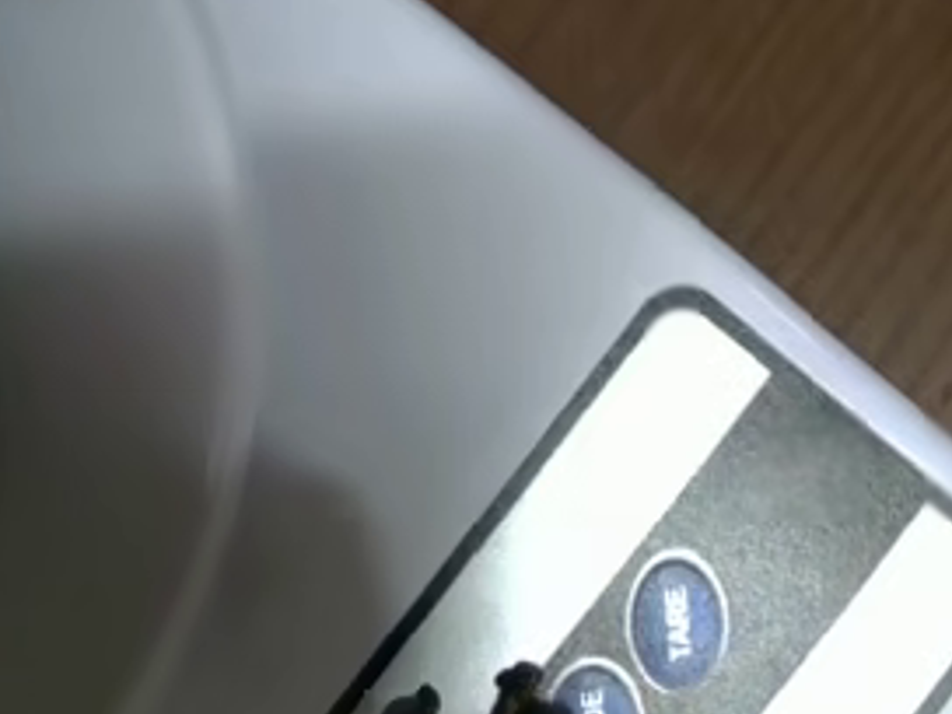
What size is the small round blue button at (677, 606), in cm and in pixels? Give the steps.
Actual size ≈ 1.5 cm
Endpoints: (677, 554), (677, 687)
Size in pixels = 687 - 554 = 133 px
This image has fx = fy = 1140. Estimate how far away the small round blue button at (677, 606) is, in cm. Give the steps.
Depth = focal length × actual size / size in pixels = 1140 × 1.5 / 133 = 12.9 cm
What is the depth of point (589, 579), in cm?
11.9
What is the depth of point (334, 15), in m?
0.112
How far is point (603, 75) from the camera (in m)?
0.137
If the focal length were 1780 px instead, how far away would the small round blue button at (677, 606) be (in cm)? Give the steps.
Depth = focal length × actual size / size in pixels = 1780 × 1.5 / 133 = 20.1 cm
